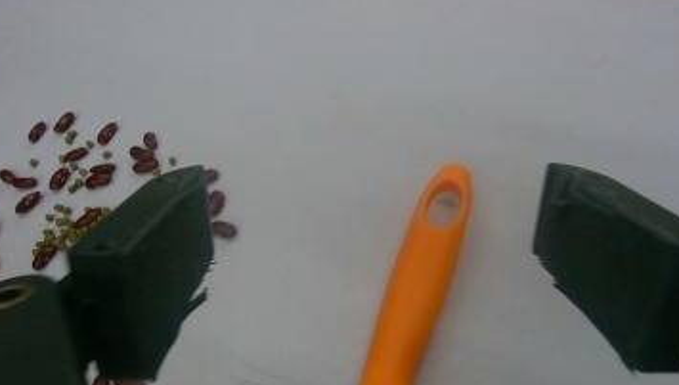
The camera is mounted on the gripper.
(1) Pixel (x=270, y=12) — depth, in mm?
Solution: Roughly 310 millimetres
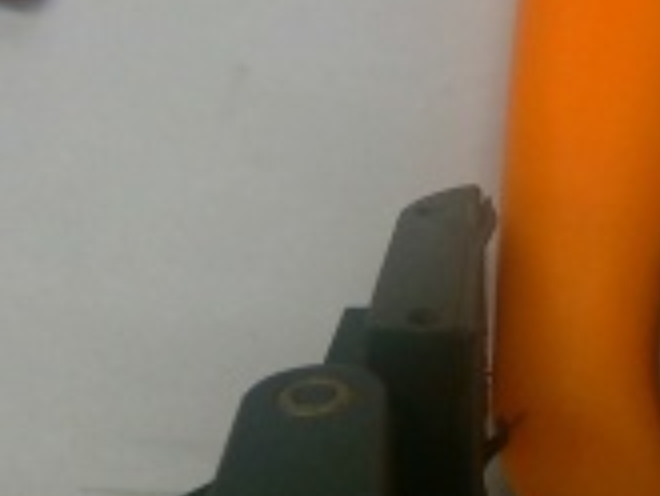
(2) Pixel (x=646, y=266) — depth, in mm?
Solution: Roughly 87 millimetres
